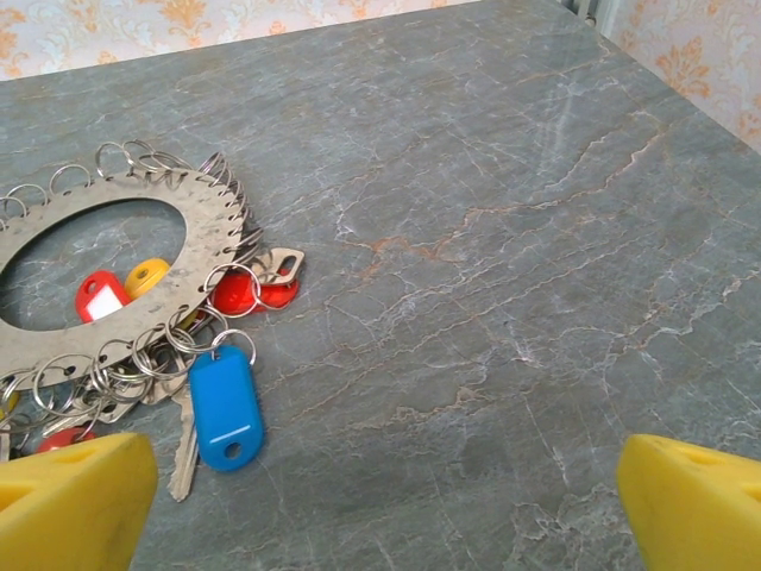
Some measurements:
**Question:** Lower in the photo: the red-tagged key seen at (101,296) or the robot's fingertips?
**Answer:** In the photo, the robot's fingertips appear lower than the red-tagged key seen at (101,296).

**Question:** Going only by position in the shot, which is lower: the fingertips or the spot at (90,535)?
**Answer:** In the shot, the spot at (90,535) appears lower than the fingertips.

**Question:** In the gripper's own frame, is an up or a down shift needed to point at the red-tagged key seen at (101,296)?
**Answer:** Shift down.

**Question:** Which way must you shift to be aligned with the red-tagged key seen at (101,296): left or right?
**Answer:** Going by the photo, left.

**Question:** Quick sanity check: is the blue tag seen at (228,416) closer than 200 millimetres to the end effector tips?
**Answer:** Yep.

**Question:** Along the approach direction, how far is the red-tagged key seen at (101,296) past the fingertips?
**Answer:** Roughly 0.107 metres.

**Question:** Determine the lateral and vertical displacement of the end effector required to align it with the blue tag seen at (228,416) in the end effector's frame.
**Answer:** Shift 0.055 metres left and 0.041 metres down.

